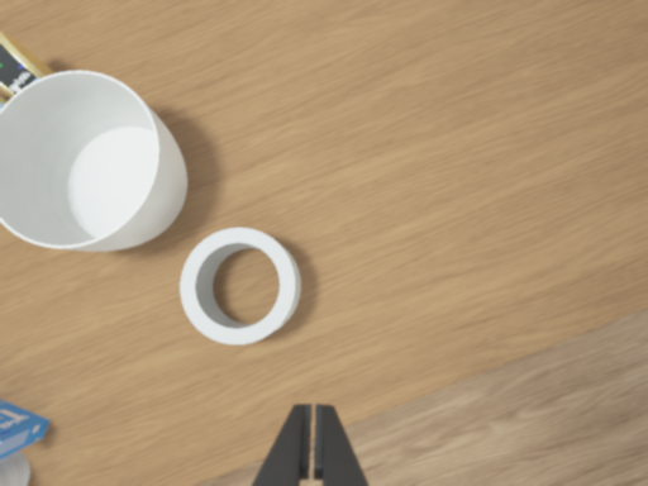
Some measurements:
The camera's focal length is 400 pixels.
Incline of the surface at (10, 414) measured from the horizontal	90°
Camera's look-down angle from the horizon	83°
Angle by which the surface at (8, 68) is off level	23°
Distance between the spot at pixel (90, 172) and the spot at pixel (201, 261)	7 in
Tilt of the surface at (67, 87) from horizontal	89°
